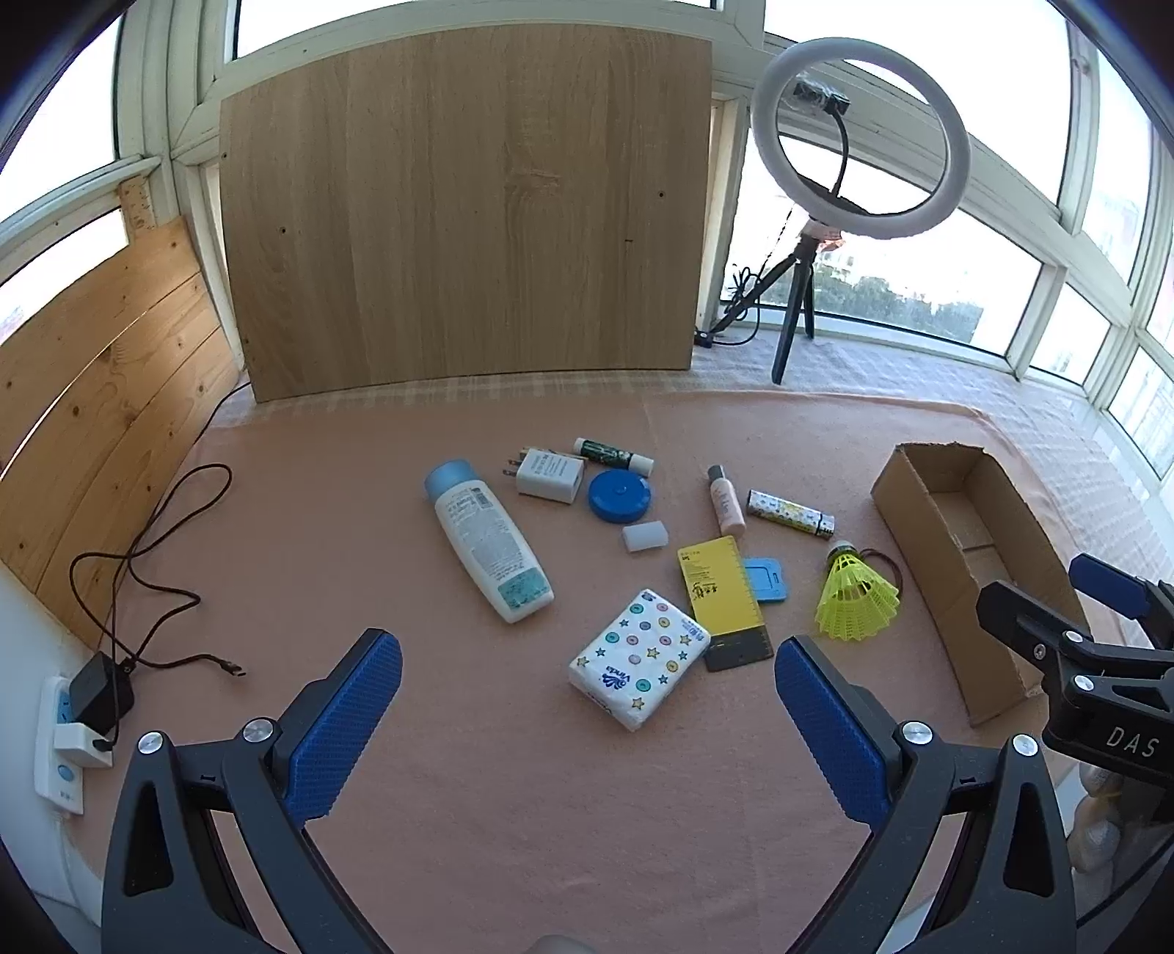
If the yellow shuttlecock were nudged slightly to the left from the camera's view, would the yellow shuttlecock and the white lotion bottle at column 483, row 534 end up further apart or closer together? closer together
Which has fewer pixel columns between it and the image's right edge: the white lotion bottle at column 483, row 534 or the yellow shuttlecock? the yellow shuttlecock
